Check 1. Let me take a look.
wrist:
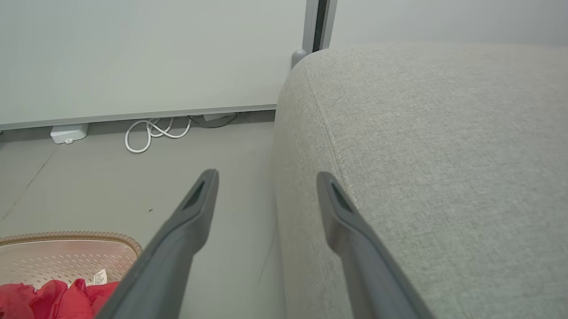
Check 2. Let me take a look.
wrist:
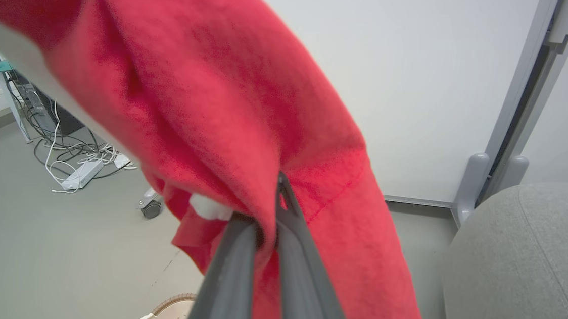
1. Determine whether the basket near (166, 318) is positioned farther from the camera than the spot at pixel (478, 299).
Yep
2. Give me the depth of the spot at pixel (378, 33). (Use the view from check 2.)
0.520 meters
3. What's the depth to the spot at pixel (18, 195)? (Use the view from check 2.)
1.001 meters
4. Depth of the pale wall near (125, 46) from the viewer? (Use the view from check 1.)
0.572 meters
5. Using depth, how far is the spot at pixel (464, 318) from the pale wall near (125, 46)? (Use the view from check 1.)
0.746 meters
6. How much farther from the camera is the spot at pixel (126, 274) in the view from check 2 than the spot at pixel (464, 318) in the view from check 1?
0.522 meters
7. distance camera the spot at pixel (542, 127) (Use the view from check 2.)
0.530 meters
